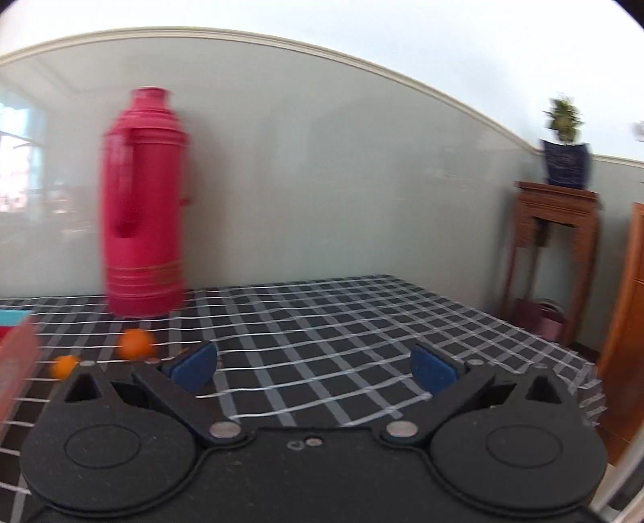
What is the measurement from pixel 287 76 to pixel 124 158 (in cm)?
40.3

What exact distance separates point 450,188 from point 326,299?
0.558 meters

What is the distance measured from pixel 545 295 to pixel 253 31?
4.761 feet

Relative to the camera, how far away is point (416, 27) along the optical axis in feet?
2.145

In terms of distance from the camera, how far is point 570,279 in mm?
939

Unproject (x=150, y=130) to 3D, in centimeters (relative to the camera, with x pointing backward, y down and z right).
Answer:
(-34.0, -19.9, -22.9)

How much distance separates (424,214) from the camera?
78.4 cm

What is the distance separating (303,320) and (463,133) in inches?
31.13

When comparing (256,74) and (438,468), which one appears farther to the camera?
(256,74)

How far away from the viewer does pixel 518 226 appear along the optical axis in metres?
0.832

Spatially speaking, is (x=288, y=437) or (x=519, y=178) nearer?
(x=288, y=437)

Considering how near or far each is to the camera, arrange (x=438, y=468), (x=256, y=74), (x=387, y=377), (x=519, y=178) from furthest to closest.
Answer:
1. (x=519, y=178)
2. (x=256, y=74)
3. (x=387, y=377)
4. (x=438, y=468)

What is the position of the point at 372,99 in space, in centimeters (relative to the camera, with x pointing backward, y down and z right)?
(-63.8, -42.5, 14.1)

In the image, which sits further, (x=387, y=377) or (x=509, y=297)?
(x=509, y=297)

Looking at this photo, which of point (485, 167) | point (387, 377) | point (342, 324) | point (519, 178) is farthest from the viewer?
point (519, 178)

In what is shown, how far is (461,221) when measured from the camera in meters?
0.863

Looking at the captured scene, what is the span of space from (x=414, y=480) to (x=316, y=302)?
1.601ft

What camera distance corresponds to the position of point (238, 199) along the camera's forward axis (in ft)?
1.858

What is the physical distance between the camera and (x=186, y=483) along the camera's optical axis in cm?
3.9

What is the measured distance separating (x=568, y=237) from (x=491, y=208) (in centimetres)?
46.9

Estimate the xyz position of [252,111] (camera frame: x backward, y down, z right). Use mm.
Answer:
(-533, -327, -126)

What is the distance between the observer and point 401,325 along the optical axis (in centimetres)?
44.4

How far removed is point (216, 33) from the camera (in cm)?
45.1
